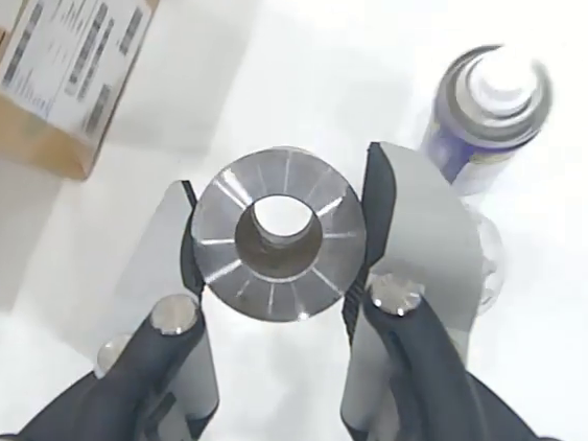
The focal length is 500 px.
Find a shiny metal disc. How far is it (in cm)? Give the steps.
Pixel: (269, 276)
Opposite edges: (197, 263), (361, 208)
Size in the image = √((361 - 197)² + (263 - 208)²) = 173 px
Physical size ≈ 3.7 cm
Depth = focal length × physical size / size in the image = 500 × 3.7 / 173 = 10.7 cm
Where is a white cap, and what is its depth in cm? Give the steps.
Pixel: (502, 80)
Opposite edges: (488, 51), (518, 111)
Size in the image = √((518 - 488)² + (111 - 51)²) = 67 px
Physical size ≈ 2.5 cm
Depth = focal length × physical size / size in the image = 500 × 2.5 / 67 = 18.7 cm
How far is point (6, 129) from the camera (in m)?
0.258
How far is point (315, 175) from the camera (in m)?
0.110
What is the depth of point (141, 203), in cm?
31.7
